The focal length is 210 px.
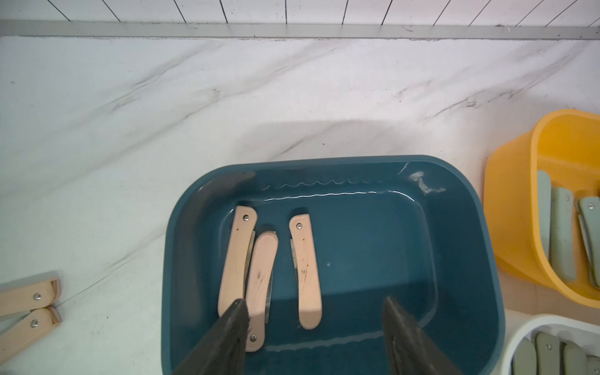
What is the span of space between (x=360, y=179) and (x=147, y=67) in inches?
10.32

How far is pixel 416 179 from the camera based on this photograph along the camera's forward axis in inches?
7.96

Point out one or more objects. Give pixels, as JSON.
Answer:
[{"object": "dark blue storage box", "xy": [325, 163]}]

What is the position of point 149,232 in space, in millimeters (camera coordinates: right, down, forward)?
(-156, 41, 204)

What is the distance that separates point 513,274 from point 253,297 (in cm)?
26.0

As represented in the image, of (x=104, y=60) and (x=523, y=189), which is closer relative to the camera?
(x=523, y=189)

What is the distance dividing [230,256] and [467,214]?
20.9 centimetres

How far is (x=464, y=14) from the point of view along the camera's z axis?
0.292 m

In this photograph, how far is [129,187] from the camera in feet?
0.687

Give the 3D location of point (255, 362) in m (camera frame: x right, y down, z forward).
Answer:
(-0.049, 0.142, 0.183)

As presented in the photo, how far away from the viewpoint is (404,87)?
0.260 meters

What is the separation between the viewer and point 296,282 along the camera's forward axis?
20.5 centimetres

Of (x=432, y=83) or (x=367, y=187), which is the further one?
(x=432, y=83)

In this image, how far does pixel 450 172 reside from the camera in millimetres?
175

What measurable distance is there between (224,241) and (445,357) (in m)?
0.184

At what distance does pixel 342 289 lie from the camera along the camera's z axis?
208 mm

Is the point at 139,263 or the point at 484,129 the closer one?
the point at 139,263

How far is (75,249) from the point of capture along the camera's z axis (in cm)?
19.5
